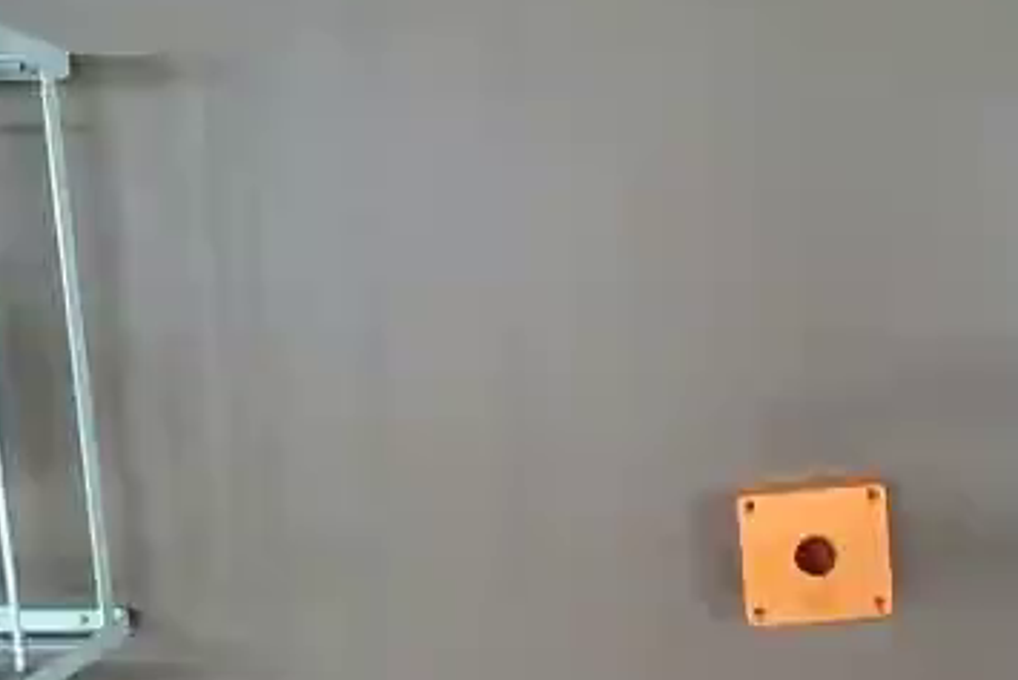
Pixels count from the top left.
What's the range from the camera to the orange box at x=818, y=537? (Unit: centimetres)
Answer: 58.8 centimetres
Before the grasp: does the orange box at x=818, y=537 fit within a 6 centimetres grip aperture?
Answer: No
